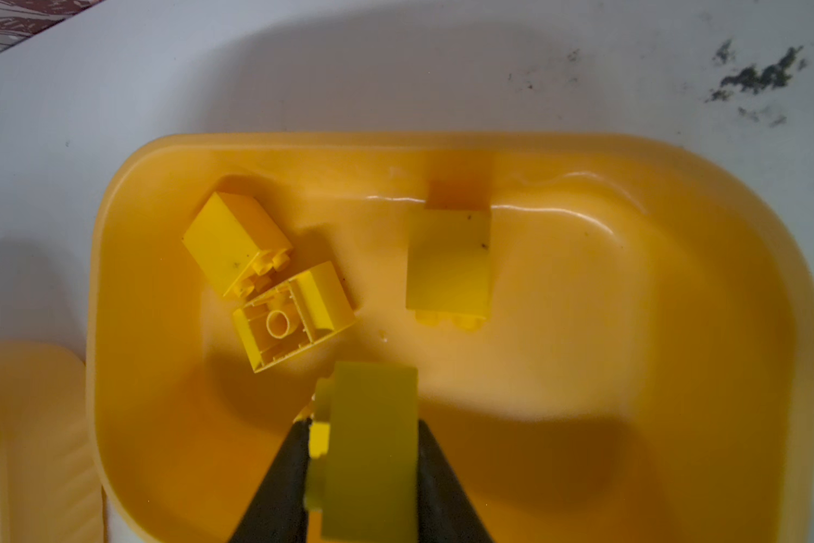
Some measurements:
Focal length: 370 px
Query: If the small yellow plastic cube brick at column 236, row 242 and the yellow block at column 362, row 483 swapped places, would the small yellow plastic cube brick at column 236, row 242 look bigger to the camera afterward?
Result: yes
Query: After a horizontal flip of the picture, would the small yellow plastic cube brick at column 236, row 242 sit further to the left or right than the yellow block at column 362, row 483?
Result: right
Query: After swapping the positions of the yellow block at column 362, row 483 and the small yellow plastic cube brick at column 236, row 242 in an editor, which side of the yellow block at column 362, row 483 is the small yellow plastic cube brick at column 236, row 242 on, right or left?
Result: right
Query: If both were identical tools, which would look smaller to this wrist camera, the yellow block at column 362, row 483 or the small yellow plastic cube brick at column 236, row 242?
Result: the small yellow plastic cube brick
